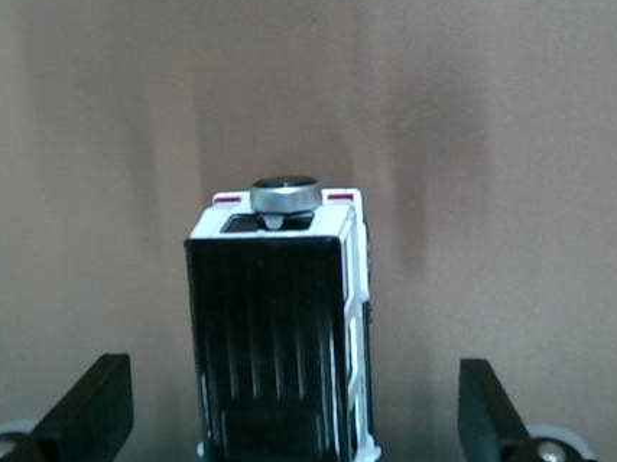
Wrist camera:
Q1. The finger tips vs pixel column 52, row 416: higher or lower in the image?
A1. Higher.

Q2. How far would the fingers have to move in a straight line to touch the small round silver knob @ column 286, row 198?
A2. 2 in.

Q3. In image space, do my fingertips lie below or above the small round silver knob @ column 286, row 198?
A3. Below.

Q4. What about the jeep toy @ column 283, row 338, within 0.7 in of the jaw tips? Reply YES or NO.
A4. NO.

